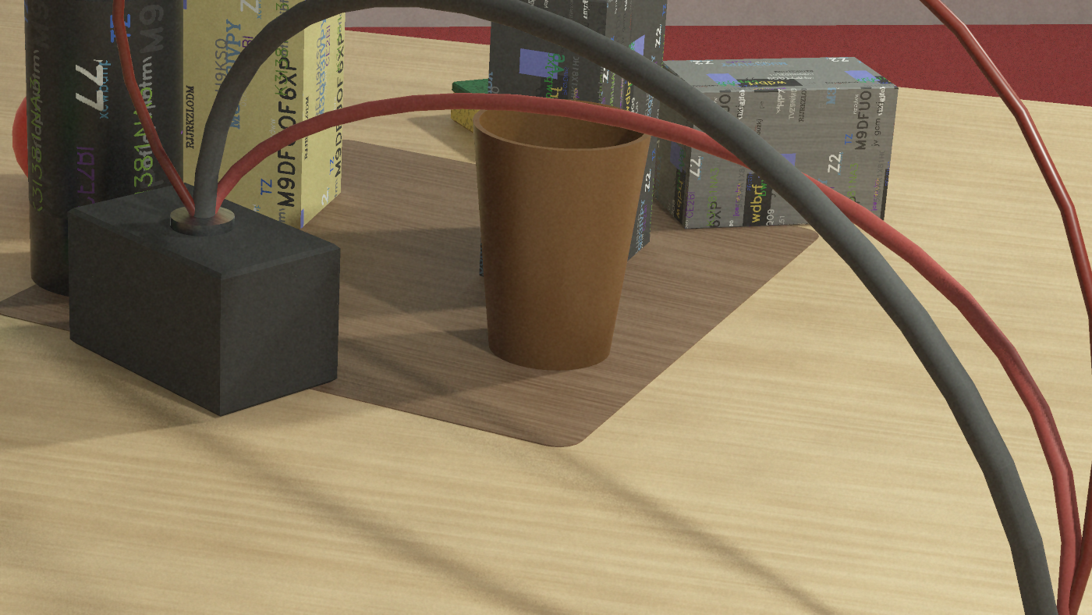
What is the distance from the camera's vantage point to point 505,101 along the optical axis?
3.297 feet

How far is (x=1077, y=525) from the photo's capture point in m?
0.806

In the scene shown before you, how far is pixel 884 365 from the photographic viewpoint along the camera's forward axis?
1160mm

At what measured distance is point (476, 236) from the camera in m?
1.302

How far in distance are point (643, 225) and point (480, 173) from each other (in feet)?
0.649

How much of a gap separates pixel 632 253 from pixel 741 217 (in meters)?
0.086

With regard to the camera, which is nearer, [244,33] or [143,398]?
[143,398]

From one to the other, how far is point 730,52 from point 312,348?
11.153 ft

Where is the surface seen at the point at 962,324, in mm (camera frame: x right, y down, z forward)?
(211, 9, 1219)

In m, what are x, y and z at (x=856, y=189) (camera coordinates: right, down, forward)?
(0.175, -0.066, 1.352)

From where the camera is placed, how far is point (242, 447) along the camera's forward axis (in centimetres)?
103.2

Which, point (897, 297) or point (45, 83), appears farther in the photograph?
point (45, 83)

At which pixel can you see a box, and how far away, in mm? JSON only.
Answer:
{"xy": [796, 119], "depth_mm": 1326}

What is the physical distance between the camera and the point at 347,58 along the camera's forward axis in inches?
64.16

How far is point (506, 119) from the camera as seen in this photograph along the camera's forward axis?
114.6cm

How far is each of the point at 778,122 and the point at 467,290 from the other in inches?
8.53

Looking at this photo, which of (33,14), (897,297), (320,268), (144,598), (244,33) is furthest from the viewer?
(244,33)

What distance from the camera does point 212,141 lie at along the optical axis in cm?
108.1
